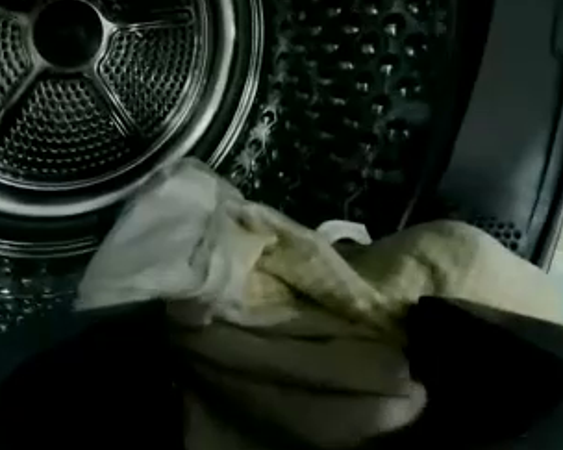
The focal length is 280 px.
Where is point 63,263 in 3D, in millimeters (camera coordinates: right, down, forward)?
(-289, 63, 329)

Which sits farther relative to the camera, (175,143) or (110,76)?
(175,143)

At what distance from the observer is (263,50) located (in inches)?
15.91

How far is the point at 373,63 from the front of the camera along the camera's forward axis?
0.957 feet

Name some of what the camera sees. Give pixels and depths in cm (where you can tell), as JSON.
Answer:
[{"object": "beige cloth", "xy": [273, 289]}, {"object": "steel drum", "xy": [60, 37], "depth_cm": 24.7}]

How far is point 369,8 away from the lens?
264 millimetres

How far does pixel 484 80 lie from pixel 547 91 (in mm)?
44

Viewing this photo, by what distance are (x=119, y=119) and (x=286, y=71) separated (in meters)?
0.267

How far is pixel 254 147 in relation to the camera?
457 mm

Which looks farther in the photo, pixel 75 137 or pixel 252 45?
pixel 252 45

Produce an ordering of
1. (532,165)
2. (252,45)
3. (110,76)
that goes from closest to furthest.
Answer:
(532,165)
(110,76)
(252,45)

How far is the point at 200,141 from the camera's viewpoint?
426 millimetres

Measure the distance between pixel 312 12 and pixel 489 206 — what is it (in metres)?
0.352

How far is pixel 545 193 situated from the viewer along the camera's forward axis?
0.132 m

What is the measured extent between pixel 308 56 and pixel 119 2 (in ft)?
0.925

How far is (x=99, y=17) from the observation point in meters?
0.264

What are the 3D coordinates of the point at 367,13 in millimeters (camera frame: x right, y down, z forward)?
(106, -254, 270)

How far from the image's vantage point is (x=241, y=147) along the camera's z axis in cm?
46.3
